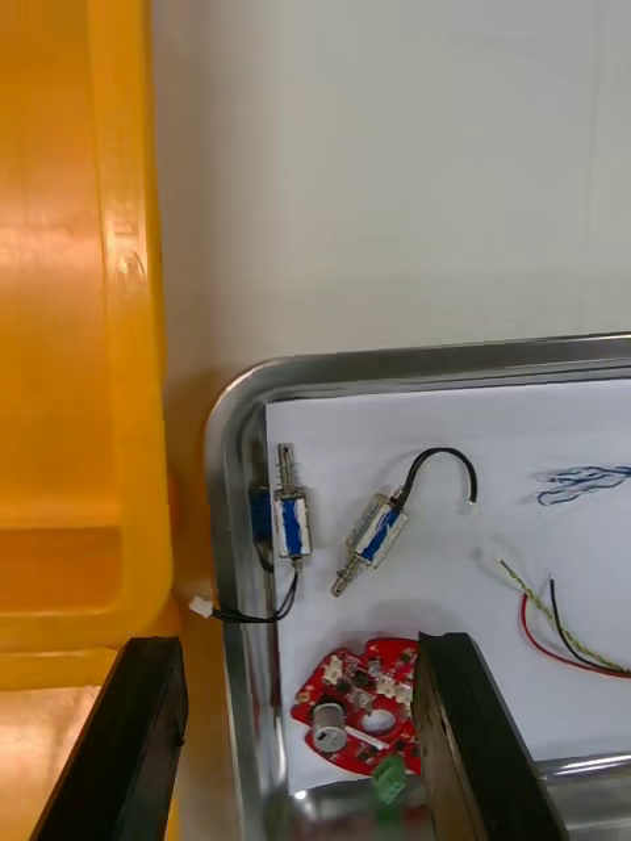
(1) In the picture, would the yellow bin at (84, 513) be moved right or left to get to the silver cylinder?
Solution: Right.
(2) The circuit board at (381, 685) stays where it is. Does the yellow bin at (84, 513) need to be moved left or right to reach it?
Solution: Right.
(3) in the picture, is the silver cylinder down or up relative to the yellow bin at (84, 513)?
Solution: Down.
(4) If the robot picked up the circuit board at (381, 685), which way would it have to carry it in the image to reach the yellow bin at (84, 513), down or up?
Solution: Up.
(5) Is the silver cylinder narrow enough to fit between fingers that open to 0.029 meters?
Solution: Yes.
